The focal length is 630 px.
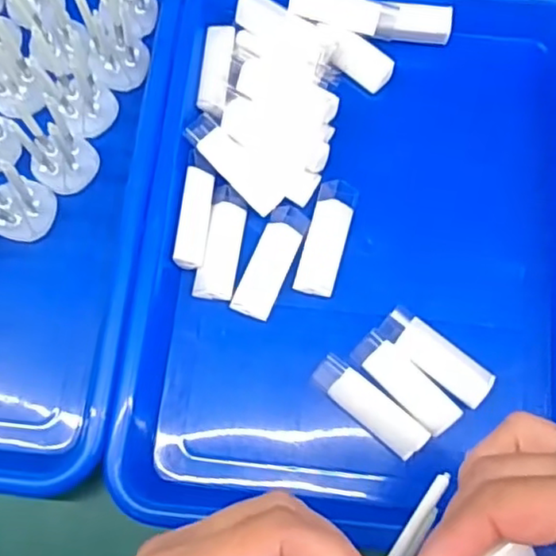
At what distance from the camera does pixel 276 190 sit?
0.369 meters

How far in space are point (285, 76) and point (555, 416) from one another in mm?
245

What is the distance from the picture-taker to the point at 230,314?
1.169ft

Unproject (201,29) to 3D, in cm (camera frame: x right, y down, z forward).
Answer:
(-4.6, -15.0, 39.3)

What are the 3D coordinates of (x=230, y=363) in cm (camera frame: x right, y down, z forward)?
(-2.6, 4.8, 35.1)

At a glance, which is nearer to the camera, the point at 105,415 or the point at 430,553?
the point at 430,553

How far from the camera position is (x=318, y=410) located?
0.341 metres

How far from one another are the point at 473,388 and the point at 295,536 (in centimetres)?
16.8

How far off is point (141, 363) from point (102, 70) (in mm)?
185

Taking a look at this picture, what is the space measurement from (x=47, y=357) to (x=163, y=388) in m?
0.069

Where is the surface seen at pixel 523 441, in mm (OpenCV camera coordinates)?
(89, 59, 225)

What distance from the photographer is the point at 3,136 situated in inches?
15.12

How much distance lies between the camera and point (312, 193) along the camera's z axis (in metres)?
0.375

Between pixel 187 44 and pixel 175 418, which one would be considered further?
pixel 187 44

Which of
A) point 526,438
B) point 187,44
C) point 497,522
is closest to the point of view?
point 497,522

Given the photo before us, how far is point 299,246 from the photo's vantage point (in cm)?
36.6

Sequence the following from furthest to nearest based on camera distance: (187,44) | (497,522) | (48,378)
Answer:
(187,44), (48,378), (497,522)

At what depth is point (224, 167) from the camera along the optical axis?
1.199ft

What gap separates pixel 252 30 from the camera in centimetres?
39.6

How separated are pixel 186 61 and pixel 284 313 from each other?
16.1 cm

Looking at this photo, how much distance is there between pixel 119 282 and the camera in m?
0.338

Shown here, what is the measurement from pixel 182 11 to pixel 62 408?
24.4 cm

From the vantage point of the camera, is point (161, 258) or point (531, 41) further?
point (531, 41)
